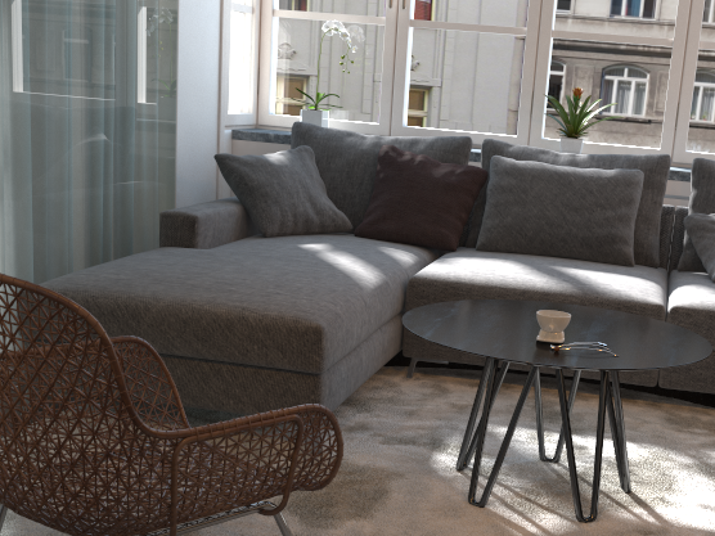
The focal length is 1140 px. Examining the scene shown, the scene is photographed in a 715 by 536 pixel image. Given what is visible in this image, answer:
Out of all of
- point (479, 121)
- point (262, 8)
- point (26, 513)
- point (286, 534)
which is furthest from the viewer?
point (479, 121)

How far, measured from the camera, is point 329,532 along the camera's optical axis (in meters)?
2.76

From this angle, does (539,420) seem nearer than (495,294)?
Yes

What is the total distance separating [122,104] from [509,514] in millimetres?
2395

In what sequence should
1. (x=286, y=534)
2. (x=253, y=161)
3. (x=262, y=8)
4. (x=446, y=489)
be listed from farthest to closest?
(x=262, y=8)
(x=253, y=161)
(x=446, y=489)
(x=286, y=534)

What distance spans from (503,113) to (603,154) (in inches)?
2233

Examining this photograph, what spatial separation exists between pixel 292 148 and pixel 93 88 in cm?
116

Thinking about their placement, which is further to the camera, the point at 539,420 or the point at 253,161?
the point at 253,161

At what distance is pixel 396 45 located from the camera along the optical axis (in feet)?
18.5

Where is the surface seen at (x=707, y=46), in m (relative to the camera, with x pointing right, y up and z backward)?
(1.62, 1.02, -5.27)

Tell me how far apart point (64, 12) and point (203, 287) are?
3.78ft

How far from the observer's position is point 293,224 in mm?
4795

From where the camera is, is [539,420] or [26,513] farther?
[539,420]

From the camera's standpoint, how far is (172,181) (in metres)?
5.01

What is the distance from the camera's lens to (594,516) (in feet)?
9.58

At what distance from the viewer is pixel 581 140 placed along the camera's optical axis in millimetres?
5262

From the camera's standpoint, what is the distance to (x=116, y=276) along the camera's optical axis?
3.67m

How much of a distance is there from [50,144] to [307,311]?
1.22 m

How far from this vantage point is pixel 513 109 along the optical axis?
60506 mm

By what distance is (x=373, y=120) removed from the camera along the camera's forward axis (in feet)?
209

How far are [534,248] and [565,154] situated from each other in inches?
20.3

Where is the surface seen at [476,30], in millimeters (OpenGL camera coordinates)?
(574, 1129, -5548)

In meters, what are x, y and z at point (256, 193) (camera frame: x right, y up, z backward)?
(-0.41, 0.30, -4.77)
